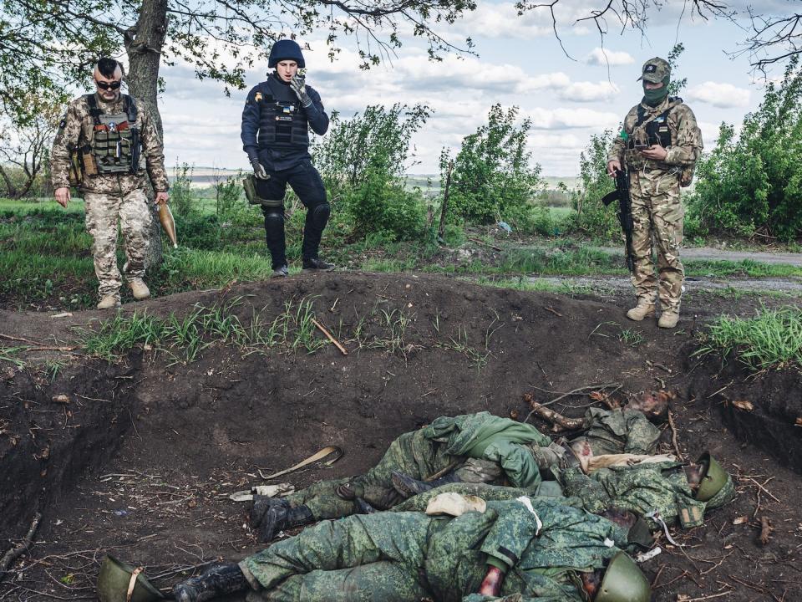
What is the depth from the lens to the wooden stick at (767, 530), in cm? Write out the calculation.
Opposite edges: (765, 516), (763, 545)
Physical size across the view ≈ 16.3 cm
Size in pixels = √((765 − 763)² + (545 − 516)²) = 29 px
Focal length ≈ 680 px
Distance = focal length × physical size / size in pixels = 680 × 16.3 / 29 = 382.2 cm
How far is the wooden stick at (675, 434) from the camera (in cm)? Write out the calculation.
Opposite edges: (669, 409), (679, 457)
Physical size across the view ≈ 37.0 cm
Size in pixels = √((679 − 669)² + (457 − 409)²) = 49 px
Distance = focal length × physical size / size in pixels = 680 × 37.0 / 49 = 513.5 cm
